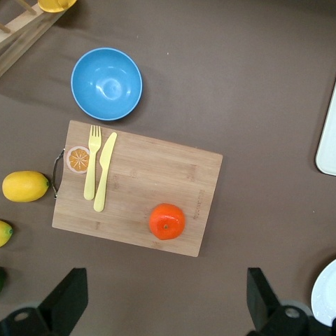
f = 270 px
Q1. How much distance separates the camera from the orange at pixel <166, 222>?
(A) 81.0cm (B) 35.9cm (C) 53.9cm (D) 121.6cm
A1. (C) 53.9cm

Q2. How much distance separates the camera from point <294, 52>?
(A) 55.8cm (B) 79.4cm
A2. (A) 55.8cm

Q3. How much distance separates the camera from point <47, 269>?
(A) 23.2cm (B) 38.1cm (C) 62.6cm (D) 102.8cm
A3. (C) 62.6cm

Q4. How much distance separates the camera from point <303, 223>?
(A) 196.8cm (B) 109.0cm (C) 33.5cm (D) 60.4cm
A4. (D) 60.4cm

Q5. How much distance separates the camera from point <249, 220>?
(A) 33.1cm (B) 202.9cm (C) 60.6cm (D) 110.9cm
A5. (C) 60.6cm

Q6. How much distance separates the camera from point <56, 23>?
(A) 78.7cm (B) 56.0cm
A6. (B) 56.0cm

